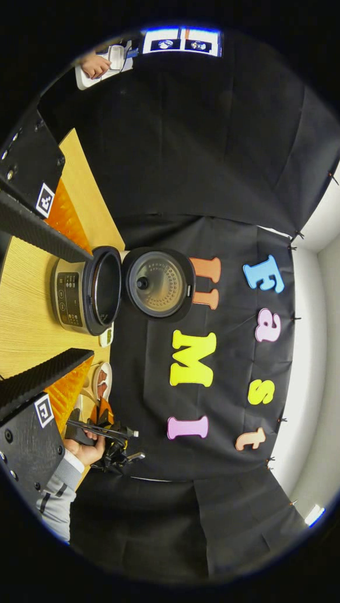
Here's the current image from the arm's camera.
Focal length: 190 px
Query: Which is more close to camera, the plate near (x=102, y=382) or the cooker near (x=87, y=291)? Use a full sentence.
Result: In the comparison between the plate near (x=102, y=382) and the cooker near (x=87, y=291), the closer to the camera is the cooker.
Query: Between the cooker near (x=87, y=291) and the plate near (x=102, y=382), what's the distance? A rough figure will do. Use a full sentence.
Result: The cooker near (x=87, y=291) and the plate near (x=102, y=382) are 20 inches apart.
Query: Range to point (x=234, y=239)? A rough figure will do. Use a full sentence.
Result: From the lens, point (x=234, y=239) is about 41 inches away.
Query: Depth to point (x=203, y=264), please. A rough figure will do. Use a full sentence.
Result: The camera sees point (x=203, y=264) at a depth of 40 inches.
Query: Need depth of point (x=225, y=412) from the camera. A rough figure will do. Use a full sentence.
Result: Point (x=225, y=412) lies at roughly 37 inches from the camera.
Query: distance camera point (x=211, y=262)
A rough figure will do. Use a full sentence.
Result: Judging by eye, point (x=211, y=262) is 41 inches from the camera.
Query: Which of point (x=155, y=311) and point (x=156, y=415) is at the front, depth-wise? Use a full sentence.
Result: Of point (x=155, y=311) and point (x=156, y=415), nearest the camera position is point (x=155, y=311).
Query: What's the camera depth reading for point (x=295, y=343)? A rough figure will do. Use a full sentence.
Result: The camera is separated from point (x=295, y=343) by 42 inches.
